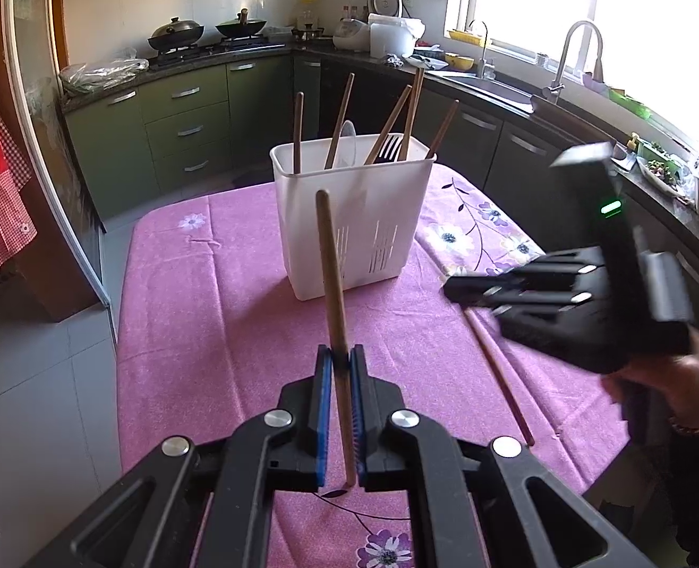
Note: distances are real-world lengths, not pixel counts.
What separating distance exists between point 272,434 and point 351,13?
2.239 metres

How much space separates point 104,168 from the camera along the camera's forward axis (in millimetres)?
1263

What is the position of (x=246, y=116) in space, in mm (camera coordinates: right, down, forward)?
(-574, -944, 1605)

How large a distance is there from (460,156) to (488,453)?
1128 millimetres

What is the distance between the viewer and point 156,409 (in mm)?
254

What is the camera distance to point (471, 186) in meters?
0.568

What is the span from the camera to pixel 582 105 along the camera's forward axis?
0.955 meters

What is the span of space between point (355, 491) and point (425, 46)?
5.797 ft

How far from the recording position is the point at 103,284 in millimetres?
1216

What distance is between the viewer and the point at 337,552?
0.189m

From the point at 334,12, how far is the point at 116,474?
2.645 m

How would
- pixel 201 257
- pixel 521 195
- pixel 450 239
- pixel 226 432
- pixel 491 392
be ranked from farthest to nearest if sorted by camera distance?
pixel 521 195, pixel 450 239, pixel 201 257, pixel 491 392, pixel 226 432

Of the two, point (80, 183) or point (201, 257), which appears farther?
point (80, 183)

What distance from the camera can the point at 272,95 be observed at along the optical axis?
1.608 meters

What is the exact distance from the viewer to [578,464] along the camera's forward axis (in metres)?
0.233

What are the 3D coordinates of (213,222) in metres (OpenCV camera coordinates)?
(-0.199, -0.089, 0.443)

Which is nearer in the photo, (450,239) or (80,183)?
(450,239)

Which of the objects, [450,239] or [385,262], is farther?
[450,239]

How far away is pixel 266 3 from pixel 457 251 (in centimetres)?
229.9

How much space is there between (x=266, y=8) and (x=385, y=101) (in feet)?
4.610

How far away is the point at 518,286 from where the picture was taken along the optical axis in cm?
21.0

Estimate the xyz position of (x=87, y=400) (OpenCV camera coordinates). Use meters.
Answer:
(-0.962, 0.441, 0.861)

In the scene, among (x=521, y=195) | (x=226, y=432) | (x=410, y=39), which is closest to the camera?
(x=226, y=432)
